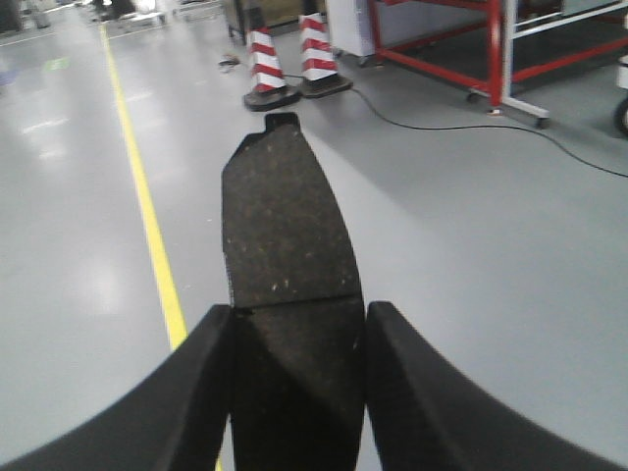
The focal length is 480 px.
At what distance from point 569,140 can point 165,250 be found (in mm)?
1846

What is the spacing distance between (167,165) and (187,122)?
2.186ft

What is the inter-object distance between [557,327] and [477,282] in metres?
0.268

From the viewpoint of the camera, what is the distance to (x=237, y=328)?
0.381 feet

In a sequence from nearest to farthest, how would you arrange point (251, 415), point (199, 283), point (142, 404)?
point (142, 404), point (251, 415), point (199, 283)

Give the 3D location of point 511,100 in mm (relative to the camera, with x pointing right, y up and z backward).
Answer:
(1075, 584, -2509)

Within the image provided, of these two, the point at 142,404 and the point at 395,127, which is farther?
the point at 395,127

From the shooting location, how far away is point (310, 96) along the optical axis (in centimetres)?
333.3

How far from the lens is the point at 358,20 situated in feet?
11.469

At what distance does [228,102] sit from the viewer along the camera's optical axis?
3538mm

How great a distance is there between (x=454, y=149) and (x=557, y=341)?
1.219m

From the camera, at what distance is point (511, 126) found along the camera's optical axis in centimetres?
240.6

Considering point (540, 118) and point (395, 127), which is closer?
point (540, 118)

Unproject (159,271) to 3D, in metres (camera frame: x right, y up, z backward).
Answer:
(-0.555, -0.223, -1.876)

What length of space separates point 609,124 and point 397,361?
261.0 cm

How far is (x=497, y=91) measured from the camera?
99.32 inches

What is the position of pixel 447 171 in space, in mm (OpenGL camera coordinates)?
(647, 190, -2165)

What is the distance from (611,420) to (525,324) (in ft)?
1.063

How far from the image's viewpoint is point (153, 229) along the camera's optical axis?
216.2cm

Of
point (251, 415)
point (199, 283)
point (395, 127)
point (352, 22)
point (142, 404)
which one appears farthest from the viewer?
point (352, 22)

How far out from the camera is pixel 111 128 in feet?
11.463

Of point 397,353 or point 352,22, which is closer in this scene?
point 397,353

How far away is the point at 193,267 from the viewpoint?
1.862 metres
